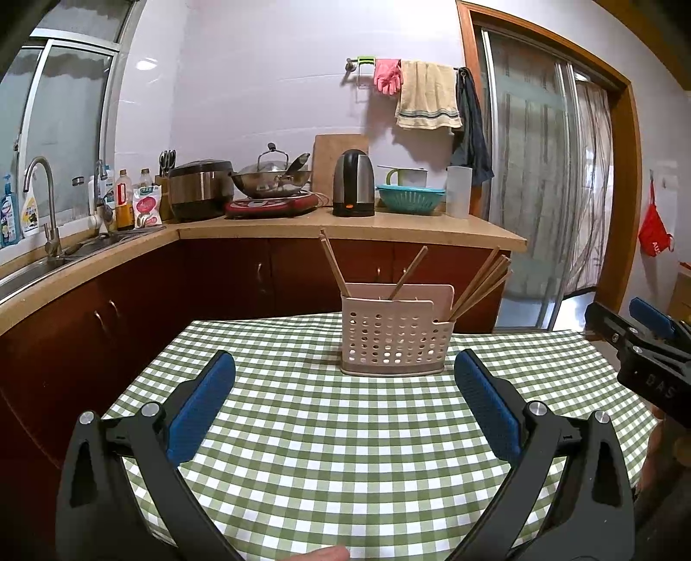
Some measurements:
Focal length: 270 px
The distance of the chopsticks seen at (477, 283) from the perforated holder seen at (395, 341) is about 0.153 m.
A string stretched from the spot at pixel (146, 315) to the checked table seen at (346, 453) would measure 0.714 m.
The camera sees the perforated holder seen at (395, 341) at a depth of 0.401 m.
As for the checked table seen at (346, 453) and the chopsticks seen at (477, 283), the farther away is the chopsticks.
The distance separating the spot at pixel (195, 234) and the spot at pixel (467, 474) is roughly 0.921 m.
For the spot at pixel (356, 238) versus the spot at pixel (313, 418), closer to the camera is the spot at pixel (313, 418).
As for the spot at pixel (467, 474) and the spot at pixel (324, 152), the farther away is the spot at pixel (324, 152).
